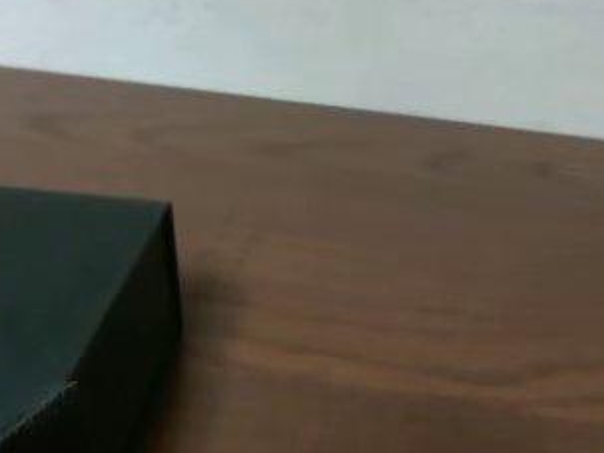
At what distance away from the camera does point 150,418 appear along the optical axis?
0.311 meters

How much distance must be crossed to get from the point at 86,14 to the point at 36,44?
0.063m

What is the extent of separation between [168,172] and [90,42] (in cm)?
20.8

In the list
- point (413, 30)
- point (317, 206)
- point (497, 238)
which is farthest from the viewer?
point (413, 30)

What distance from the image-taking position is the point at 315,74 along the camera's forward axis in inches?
23.54

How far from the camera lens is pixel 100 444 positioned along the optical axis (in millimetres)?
90

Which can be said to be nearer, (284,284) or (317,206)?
(284,284)

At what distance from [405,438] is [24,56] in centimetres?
53.5

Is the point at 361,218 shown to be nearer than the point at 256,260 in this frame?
No

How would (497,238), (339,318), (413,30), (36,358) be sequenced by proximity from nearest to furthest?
(36,358)
(339,318)
(497,238)
(413,30)

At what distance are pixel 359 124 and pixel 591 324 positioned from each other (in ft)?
0.949

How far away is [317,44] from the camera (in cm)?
58.3

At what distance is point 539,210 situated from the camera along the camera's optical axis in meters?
0.467

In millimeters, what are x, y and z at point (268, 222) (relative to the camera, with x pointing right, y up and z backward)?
(-21, 3, -448)

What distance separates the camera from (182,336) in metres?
0.356

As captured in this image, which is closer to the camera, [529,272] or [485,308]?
[485,308]

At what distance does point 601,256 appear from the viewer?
0.419 metres

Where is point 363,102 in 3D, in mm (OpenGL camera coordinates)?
(59, 116, -603)

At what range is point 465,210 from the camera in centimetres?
46.5

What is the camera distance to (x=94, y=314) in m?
0.246

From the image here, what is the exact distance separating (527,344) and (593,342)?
0.130ft

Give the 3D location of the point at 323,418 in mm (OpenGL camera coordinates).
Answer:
(11, -90, -310)

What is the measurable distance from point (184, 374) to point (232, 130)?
0.278 m
